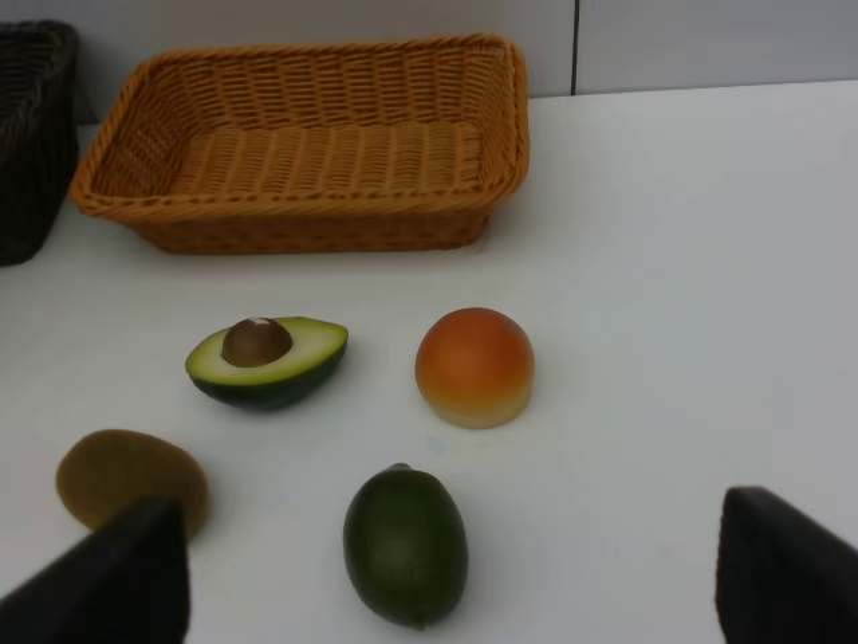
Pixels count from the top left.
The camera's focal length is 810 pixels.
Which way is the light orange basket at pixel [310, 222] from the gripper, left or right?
left
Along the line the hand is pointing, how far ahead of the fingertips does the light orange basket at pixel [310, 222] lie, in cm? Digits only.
41.1
